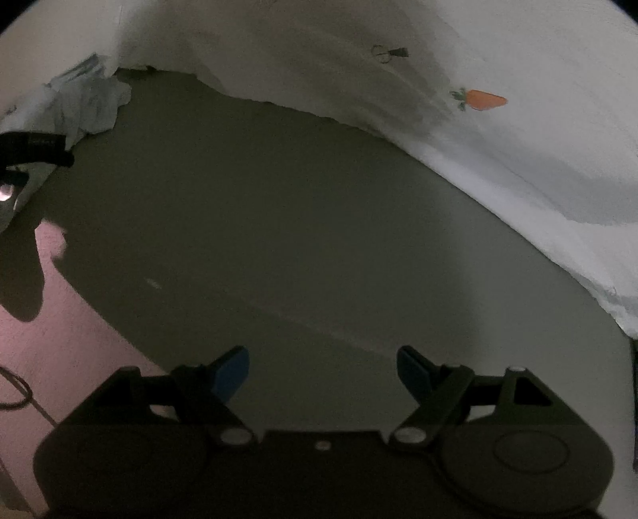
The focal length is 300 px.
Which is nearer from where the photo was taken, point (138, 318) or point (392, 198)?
point (138, 318)

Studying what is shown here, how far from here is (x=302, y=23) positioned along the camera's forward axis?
0.908ft

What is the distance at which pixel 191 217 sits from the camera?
244mm

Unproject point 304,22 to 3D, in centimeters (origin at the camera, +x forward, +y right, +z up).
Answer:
(27.4, -2.7, 32.0)

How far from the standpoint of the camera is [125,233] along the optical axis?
0.220 meters

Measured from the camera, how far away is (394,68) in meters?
0.284

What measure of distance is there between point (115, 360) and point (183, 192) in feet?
0.545

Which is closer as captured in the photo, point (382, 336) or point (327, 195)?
point (382, 336)

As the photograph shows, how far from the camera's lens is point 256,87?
0.380 m

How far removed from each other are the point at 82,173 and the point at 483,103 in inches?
18.74

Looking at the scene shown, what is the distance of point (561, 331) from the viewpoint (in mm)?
322

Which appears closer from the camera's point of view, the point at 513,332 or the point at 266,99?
the point at 513,332

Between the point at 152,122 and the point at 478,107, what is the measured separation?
0.412m

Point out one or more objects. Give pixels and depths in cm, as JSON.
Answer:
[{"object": "table", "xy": [279, 220], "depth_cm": 26.8}]

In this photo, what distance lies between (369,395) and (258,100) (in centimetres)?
40.1

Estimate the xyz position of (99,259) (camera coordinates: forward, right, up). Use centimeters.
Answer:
(20.4, -19.7, 1.4)

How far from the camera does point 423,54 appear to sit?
0.827ft

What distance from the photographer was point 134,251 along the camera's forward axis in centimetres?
21.5
